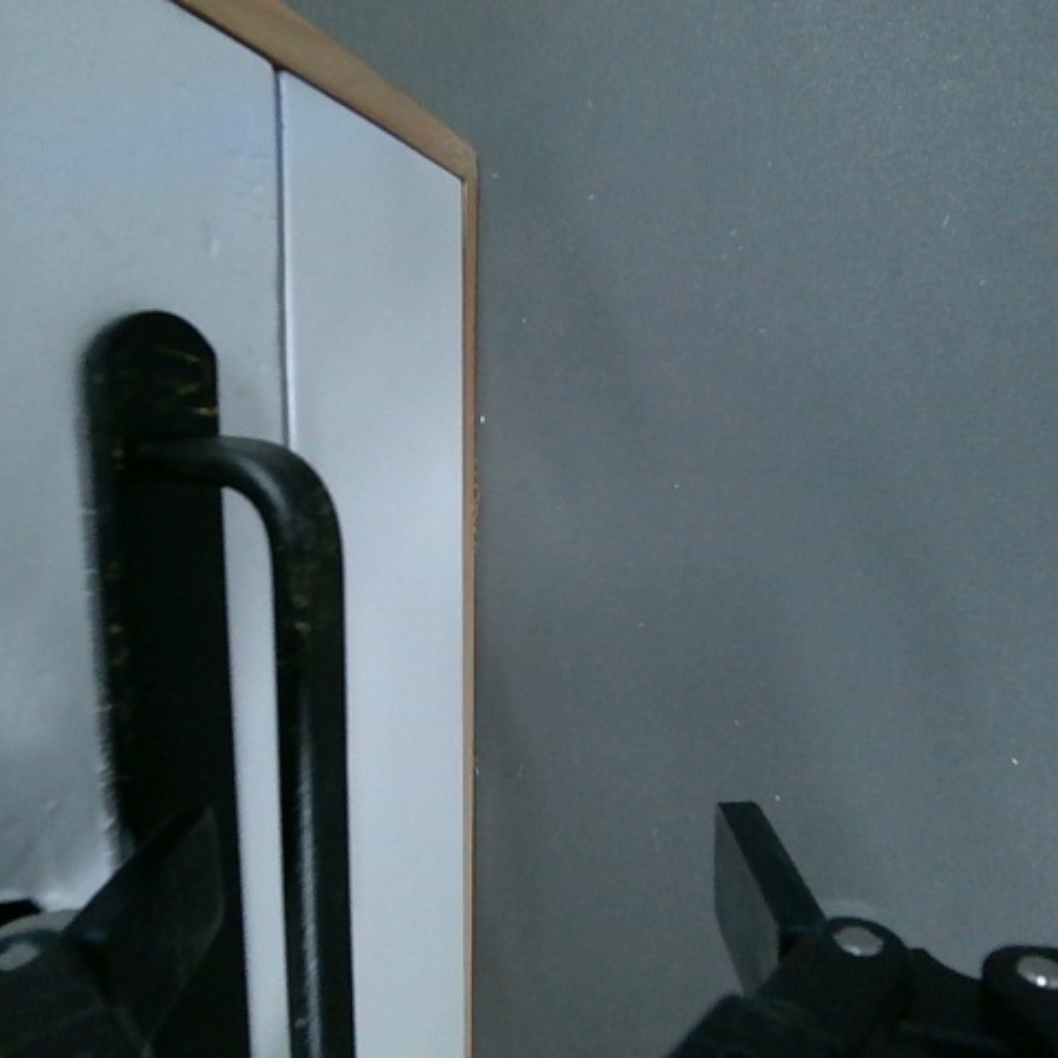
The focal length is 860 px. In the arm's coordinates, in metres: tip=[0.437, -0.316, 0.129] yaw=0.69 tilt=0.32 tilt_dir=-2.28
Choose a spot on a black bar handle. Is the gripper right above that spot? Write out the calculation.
Black bar handle: pixel (305, 728)
Spot straight below the gripper: (617, 661)
Gap right in the picture ~ -0.020 m
Gap up in the picture ~ 0.034 m (measured in the arm's xy plane; from this camera angle, the point appears below the landing spot)
Picture right, in the arm's axes = (cos(yaw), sin(yaw)) = (cos(0.69), sin(0.69)) = (0.771, 0.637)
Picture up, in the arm's axes = (-sin(yaw), cos(yaw)) = (-0.637, 0.771)
Move = gap right * picture right + gap up * picture up = -0.020 * (0.771, 0.637) + 0.034 * (-0.637, 0.771) = (-0.037, 0.013) m
Goal = tip + move = (0.437, -0.316) + (-0.037, 0.013) = (0.400, -0.303) m
Distance to move = sqrt((-0.037)**2 + 0.013**2) = 0.039 m
Lined up (within 0.02 m)? 0.039 >= 0.02, so no
